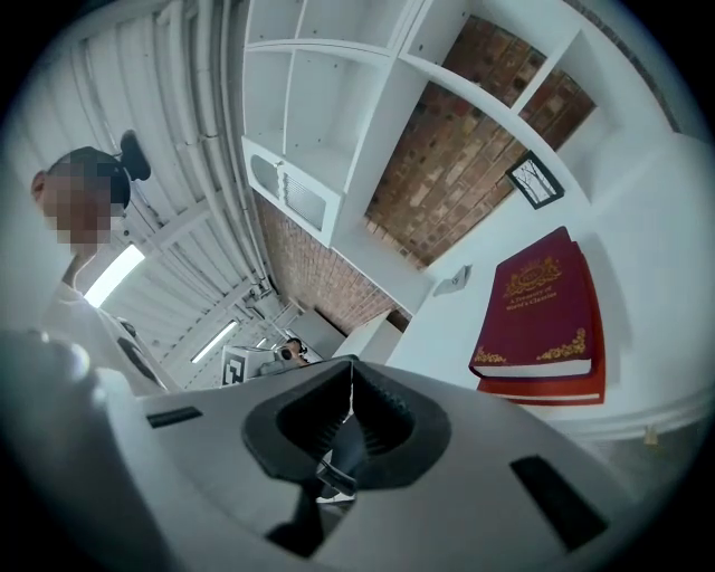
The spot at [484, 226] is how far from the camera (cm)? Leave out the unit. 51.5
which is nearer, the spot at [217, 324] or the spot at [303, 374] spot at [303, 374]
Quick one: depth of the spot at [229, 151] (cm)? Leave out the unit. 100.3
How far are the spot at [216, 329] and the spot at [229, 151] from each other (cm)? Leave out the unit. 334.9
